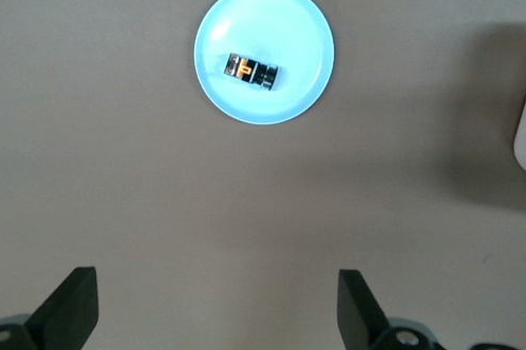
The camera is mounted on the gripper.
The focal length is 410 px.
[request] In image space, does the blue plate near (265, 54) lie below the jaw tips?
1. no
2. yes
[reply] 1. no
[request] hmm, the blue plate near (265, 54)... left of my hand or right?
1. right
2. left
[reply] 1. right
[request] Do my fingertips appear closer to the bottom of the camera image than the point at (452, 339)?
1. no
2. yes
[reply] 1. no
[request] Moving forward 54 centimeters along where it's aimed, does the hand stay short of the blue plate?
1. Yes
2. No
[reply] 2. No
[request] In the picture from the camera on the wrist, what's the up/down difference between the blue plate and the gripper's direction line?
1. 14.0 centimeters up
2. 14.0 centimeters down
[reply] 1. 14.0 centimeters up
